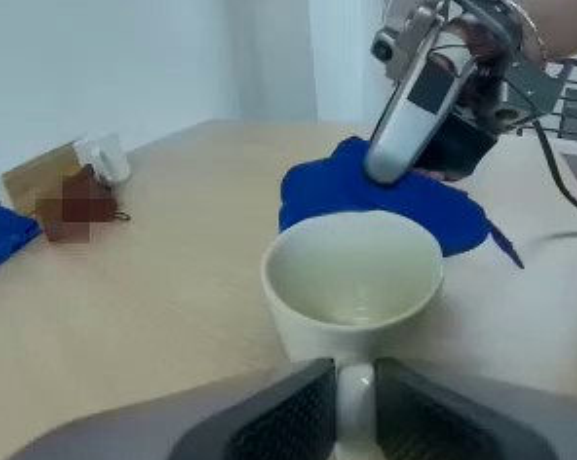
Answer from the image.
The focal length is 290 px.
| pixel 100,227 vs the cream ceramic mug @ 353,281 depth delta | 26.8 cm |
| viewer distance to pixel 127,384 | 19.8 cm |
| 3D distance between the cream ceramic mug @ 353,281 and pixel 100,227 | 41.4 cm |
| more distant of pixel 529,301 / pixel 443,203 | Pixel 529,301 |
